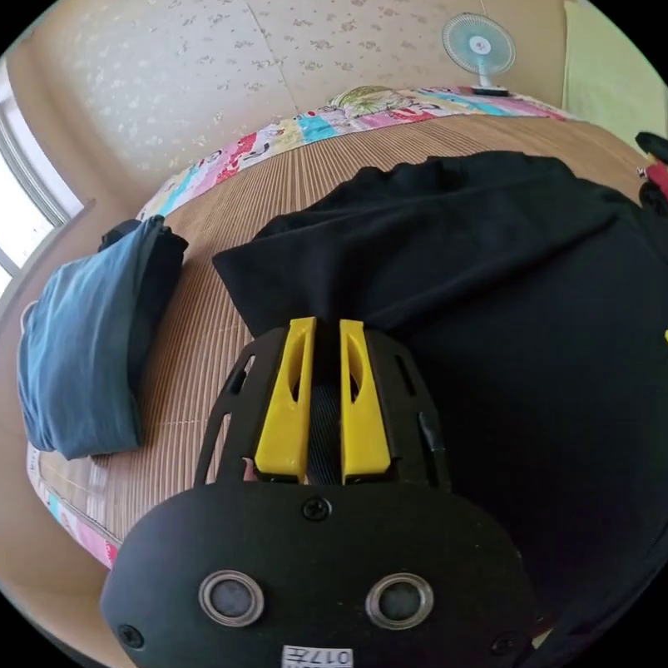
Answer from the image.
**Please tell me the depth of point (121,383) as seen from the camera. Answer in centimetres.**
19.3 centimetres

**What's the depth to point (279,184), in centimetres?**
45.0 centimetres

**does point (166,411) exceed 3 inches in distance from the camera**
yes

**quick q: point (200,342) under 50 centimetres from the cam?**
yes

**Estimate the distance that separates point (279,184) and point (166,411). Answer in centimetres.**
48.7 centimetres

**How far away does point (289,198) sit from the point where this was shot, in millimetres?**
389 millimetres

